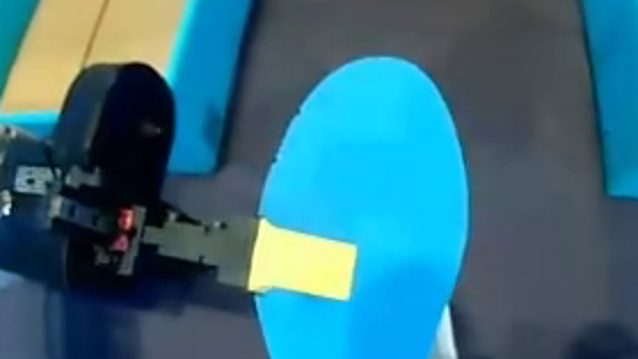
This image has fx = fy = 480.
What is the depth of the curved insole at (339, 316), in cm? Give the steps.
Physical span ≈ 7.3 cm
Endpoints: (258, 312), (439, 321)
Apparent span = sqrt((439 - 258)^2 + (321 - 312)^2) = 181 px
Distance = focal length * physical span / apparent span = 480 * 7.3 / 181 = 19.4 cm
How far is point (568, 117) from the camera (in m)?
0.491
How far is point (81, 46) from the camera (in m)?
0.511
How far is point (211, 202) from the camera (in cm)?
47.0
